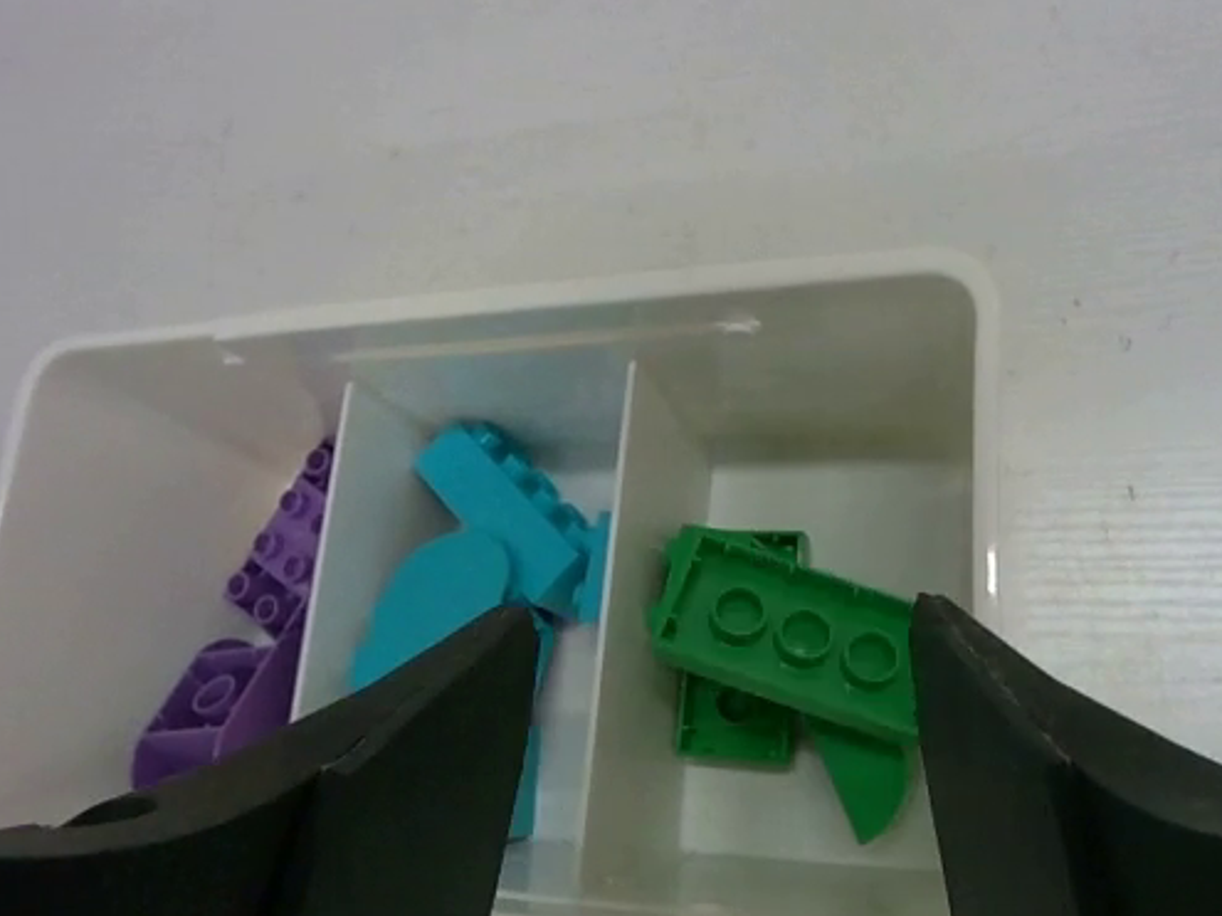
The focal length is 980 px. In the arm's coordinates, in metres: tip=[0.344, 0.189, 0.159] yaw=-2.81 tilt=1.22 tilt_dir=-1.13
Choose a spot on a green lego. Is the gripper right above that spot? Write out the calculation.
Green lego: pixel (791, 635)
Spot straight below the gripper: (839, 690)
Gap right in the image ~ -0.010 m
Gap up in the image ~ 0.013 m
Image right, in the arm's axes = (cos(yaw), sin(yaw)) = (cos(-2.81), sin(-2.81)) = (-0.946, -0.326)
Image up, in the arm's axes = (-sin(yaw), cos(yaw)) = (0.326, -0.946)
Move = gap right * image right + gap up * image up = -0.010 * (-0.946, -0.326) + 0.013 * (0.326, -0.946) = (0.014, -0.009) m
New position = tip + move = (0.344, 0.189) + (0.014, -0.009) = (0.358, 0.180) m
Length of the move = sqrt(0.014**2 + (-0.009)**2) = 0.017 m
Lined up (within 0.02 m)? 0.017 < 0.02, so yes
